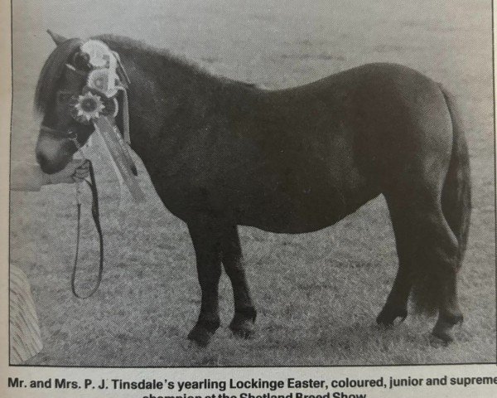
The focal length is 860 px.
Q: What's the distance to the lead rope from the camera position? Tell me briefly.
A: Depth: 3.07 m.
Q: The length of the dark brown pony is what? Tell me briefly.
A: 1.59 m or so.
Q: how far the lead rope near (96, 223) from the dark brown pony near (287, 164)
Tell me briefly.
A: Approximately 0.71 m.
